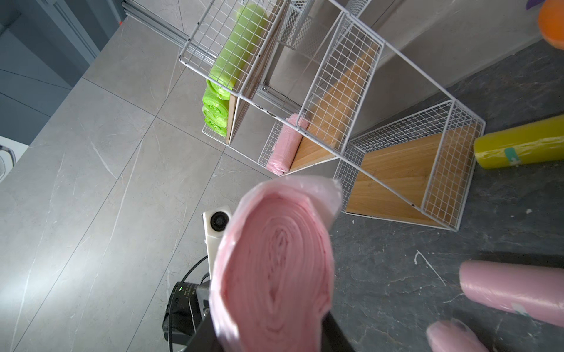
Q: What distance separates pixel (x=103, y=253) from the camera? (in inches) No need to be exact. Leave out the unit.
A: 23
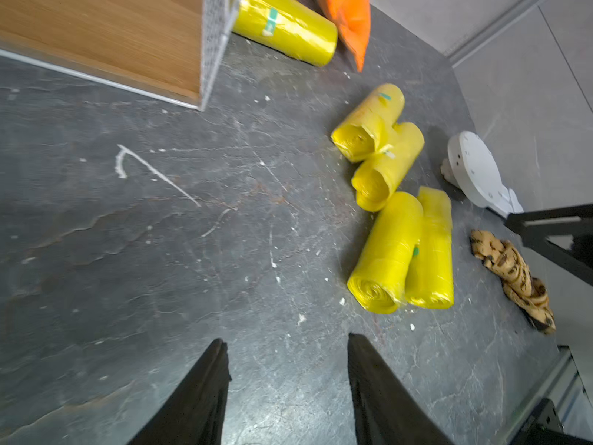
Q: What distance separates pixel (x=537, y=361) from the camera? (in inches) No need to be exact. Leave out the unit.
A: 18
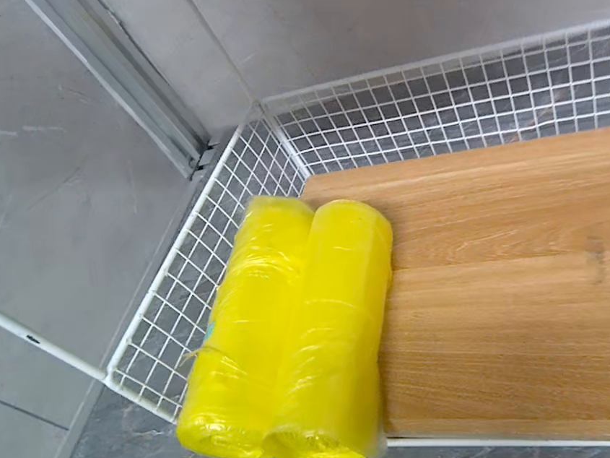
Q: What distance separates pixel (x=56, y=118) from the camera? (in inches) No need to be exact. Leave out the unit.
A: 20
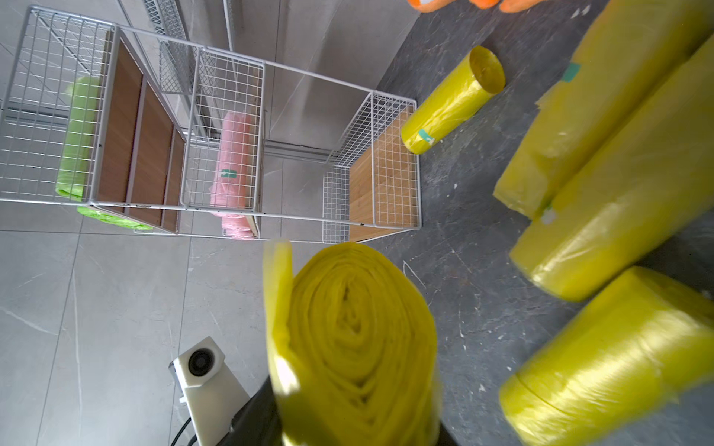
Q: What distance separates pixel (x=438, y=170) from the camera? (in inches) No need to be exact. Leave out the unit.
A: 14
